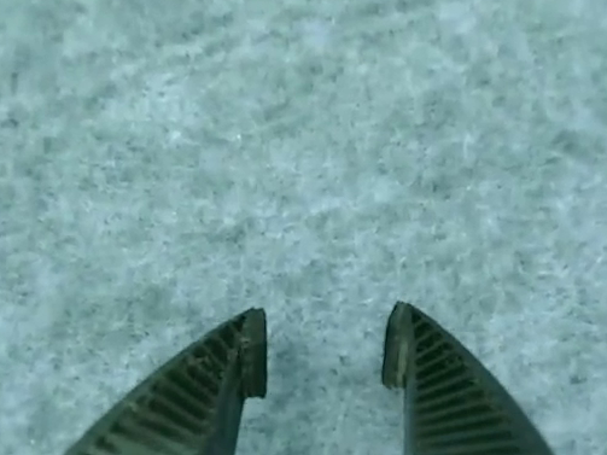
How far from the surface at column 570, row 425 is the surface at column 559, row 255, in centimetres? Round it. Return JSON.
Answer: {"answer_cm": 4}
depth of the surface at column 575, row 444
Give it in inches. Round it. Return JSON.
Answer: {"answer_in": 5}
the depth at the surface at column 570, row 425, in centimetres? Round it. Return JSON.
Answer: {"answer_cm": 13}
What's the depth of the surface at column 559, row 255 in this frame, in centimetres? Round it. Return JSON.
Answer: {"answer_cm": 13}
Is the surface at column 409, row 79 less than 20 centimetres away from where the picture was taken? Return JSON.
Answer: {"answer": true}
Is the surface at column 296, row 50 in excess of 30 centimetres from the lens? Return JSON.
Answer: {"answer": false}
